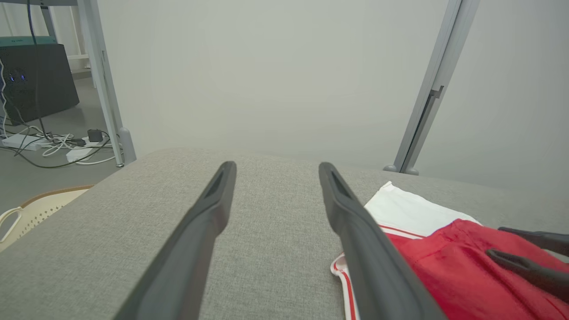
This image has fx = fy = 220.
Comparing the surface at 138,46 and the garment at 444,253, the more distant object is the surface at 138,46.
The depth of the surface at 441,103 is 0.597 metres.
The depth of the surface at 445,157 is 0.663 metres.
